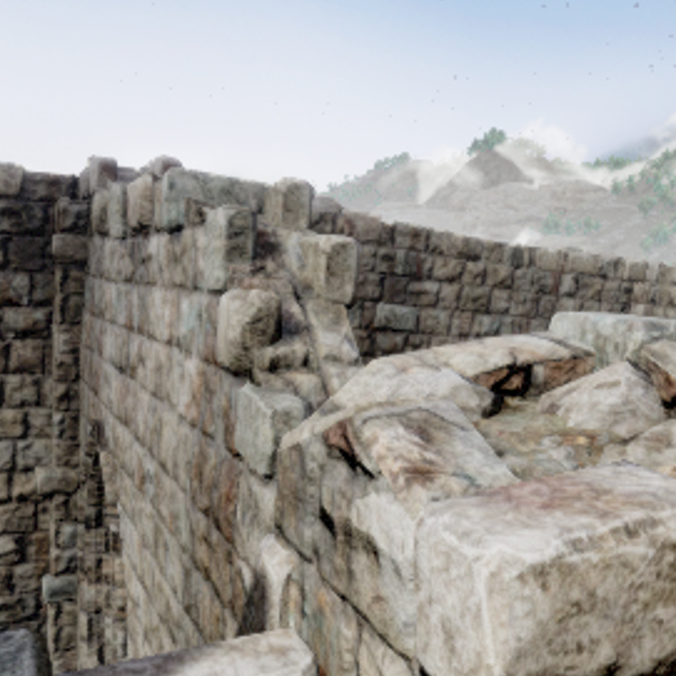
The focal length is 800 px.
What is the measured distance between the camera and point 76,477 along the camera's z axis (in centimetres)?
1052

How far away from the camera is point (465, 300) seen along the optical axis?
12.9m

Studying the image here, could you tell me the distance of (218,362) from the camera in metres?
4.74

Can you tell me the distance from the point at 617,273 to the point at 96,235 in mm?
9052

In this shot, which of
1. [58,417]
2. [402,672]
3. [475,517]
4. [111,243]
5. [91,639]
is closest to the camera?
[475,517]

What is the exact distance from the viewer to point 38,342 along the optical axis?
1055 cm

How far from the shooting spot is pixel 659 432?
6.80 feet

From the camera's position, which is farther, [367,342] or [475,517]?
[367,342]

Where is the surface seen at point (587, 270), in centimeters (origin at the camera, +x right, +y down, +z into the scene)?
(442, -114, 1389)

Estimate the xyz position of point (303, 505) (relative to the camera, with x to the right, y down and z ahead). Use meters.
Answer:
(-0.09, 0.48, 2.26)

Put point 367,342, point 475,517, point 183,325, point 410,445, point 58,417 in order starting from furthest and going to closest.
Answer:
1. point 367,342
2. point 58,417
3. point 183,325
4. point 410,445
5. point 475,517

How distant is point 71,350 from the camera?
10.4 metres

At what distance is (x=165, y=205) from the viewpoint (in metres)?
5.68

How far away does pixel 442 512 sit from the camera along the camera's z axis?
1457mm

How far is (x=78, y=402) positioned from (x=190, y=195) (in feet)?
18.3

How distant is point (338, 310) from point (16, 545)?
789cm

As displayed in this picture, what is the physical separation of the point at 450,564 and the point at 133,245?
627 centimetres

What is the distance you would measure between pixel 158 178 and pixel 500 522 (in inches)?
214

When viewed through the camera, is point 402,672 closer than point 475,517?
No

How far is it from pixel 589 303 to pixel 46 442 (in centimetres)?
907

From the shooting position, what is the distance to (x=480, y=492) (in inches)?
61.1

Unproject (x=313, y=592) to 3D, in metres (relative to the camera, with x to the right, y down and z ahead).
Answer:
(-0.07, 0.72, 2.18)

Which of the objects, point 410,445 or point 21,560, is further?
point 21,560
